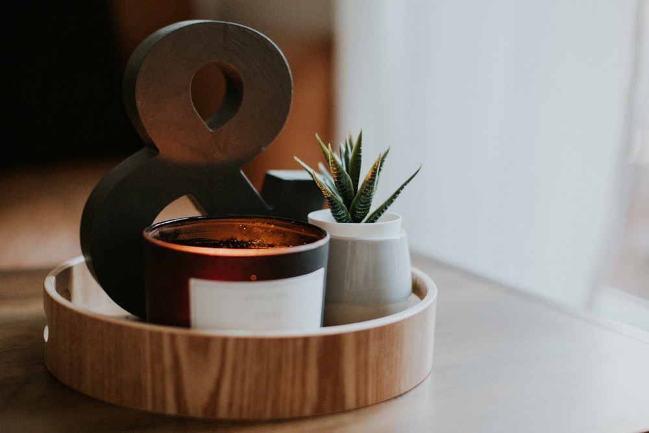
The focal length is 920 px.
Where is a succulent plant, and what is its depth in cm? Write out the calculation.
Location: (350, 184)
Endpoints: (316, 134), (379, 216)
Size in pixels = √((379 - 316)² + (216 - 134)²) = 103 px
Physical size ≈ 7.3 cm
Depth = focal length · physical size / size in pixels = 920 · 7.3 / 103 = 65.2 cm
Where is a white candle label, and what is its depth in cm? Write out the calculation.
Location: (257, 303)
Endpoints: (189, 306), (322, 300)
Size in pixels = √((322 - 189)² + (306 - 300)²) = 133 px
Physical size ≈ 7.8 cm
Depth = focal length · physical size / size in pixels = 920 · 7.8 / 133 = 54.0 cm
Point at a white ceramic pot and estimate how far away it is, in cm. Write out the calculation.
Location: (365, 269)
Endpoints: (363, 223), (367, 319)
Size in pixels = √((367 - 363)² + (319 - 223)²) = 96 px
Physical size ≈ 6.5 cm
Depth = focal length · physical size / size in pixels = 920 · 6.5 / 96 = 62.3 cm
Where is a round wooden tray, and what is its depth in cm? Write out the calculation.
Location: (232, 357)
Endpoints: (47, 347), (429, 367)
Size in pixels = √((429 - 47)² + (367 - 347)²) = 383 px
Physical size ≈ 22.6 cm
Depth = focal length · physical size / size in pixels = 920 · 22.6 / 383 = 54.3 cm
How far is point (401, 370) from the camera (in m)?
0.574
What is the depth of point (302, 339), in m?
0.534
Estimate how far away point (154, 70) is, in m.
0.602
